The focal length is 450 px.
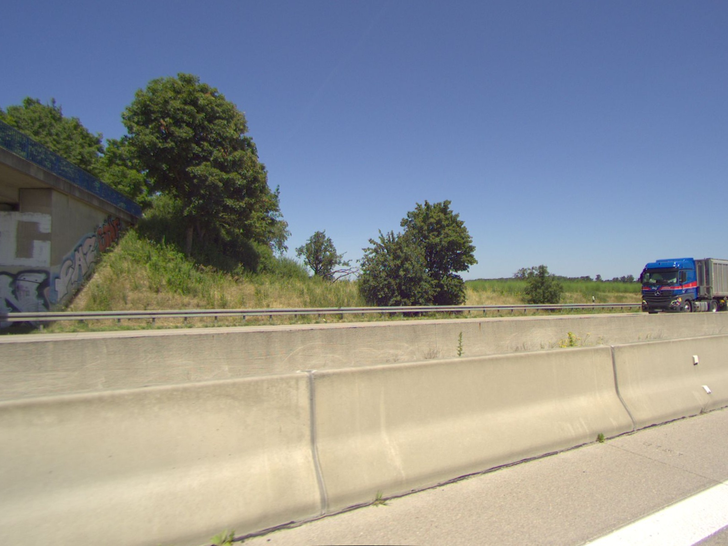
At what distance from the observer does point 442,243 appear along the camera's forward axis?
33625 millimetres

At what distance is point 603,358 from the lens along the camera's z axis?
15.6 feet

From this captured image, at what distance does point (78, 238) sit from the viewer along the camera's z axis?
927 inches

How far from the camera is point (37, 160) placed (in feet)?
63.5

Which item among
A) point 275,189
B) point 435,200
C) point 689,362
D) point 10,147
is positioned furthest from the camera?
point 275,189

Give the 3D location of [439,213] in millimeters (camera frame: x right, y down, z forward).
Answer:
(5785, -4353, 34036)

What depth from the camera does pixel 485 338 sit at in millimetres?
6923

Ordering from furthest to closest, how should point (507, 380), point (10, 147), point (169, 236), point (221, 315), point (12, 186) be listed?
point (169, 236), point (221, 315), point (12, 186), point (10, 147), point (507, 380)

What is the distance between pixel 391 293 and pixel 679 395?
85.9ft

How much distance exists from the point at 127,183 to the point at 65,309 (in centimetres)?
2890

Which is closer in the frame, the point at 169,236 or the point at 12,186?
the point at 12,186

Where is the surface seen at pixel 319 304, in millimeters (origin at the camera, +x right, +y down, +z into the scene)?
(-2836, 1924, 28916)

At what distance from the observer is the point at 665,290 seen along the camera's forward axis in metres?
31.8

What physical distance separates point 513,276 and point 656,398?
46.1 metres

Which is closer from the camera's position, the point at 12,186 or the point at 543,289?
the point at 12,186

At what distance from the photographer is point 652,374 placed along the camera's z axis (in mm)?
5183

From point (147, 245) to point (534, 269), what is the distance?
1299 inches

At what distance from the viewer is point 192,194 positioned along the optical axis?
1123 inches

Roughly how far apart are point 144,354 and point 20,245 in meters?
20.4

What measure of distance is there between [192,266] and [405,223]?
16.7 metres

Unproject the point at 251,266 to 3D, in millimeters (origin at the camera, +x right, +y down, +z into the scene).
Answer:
(-8498, -455, 33992)

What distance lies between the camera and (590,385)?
4.59 meters

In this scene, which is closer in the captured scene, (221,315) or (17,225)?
(17,225)
